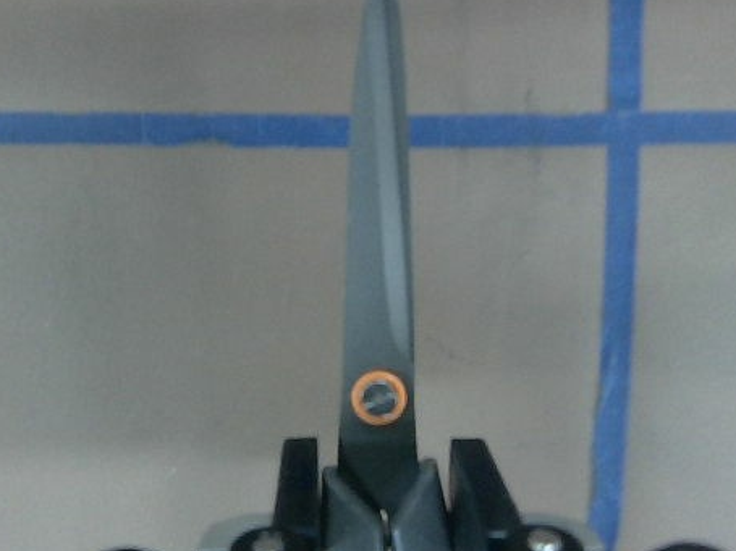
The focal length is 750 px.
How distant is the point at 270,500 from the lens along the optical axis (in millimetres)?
243

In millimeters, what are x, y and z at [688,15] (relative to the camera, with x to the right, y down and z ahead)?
(96, -78, 229)

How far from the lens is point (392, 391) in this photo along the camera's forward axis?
0.486 ft

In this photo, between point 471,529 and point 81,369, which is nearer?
point 471,529

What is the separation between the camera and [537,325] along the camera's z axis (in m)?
0.23

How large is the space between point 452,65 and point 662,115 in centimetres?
6.6

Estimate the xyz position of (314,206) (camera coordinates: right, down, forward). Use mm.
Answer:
(-17, -22, 232)

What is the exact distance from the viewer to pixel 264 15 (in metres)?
0.22

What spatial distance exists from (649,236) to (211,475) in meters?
0.16

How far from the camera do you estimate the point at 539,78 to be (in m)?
0.23

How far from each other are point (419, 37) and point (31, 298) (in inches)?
5.68

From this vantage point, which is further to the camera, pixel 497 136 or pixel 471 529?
pixel 497 136

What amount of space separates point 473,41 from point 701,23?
0.224 feet

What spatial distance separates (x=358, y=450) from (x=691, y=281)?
0.460 feet

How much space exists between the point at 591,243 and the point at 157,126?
138mm

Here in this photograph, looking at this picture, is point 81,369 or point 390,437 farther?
point 81,369

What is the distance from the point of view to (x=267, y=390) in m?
0.24

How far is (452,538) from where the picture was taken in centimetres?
14.4

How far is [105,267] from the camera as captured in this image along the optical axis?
228 mm

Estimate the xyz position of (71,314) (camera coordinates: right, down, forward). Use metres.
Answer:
(-0.093, 0.012, 0.230)

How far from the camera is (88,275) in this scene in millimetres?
228
